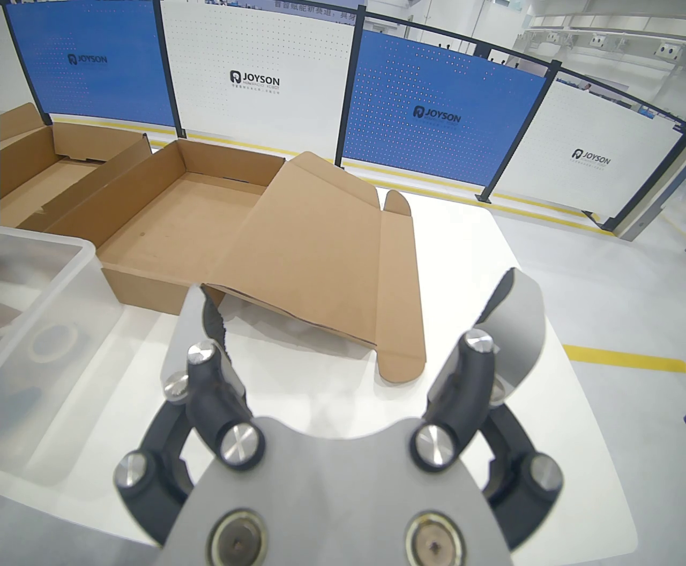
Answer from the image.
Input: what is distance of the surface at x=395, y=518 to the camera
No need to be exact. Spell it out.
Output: Forty-eight millimetres.
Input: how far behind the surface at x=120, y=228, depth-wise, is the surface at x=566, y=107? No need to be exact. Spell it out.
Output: One thousand five hundred fifteen millimetres.
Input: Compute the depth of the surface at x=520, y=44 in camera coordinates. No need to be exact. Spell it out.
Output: Two thousand four hundred seven millimetres.
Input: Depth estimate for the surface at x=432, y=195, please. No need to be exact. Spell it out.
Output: Two thousand three hundred thirty-one millimetres.
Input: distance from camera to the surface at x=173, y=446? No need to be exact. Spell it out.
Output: Seventy-two millimetres.
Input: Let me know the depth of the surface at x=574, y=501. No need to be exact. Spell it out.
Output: Two hundred twenty-five millimetres.
